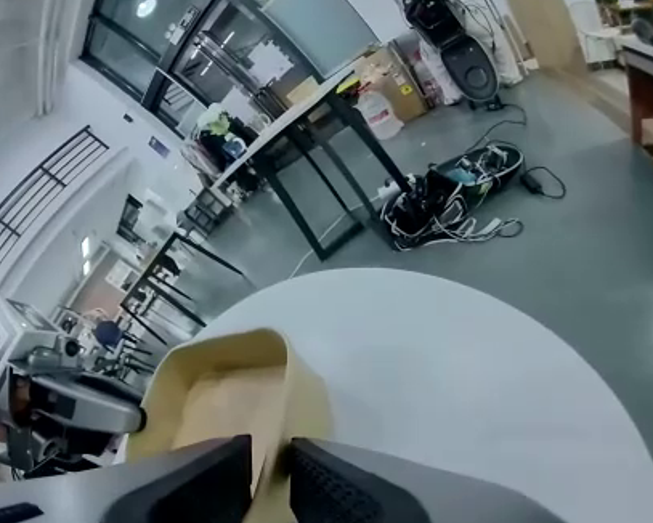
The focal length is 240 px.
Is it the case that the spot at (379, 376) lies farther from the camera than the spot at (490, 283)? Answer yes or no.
No
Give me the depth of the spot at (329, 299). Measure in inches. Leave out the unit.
7.5
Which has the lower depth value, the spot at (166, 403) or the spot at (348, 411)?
spot at (348, 411)
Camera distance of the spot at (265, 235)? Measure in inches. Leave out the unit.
102.2
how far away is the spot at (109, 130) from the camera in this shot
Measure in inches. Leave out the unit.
137.3
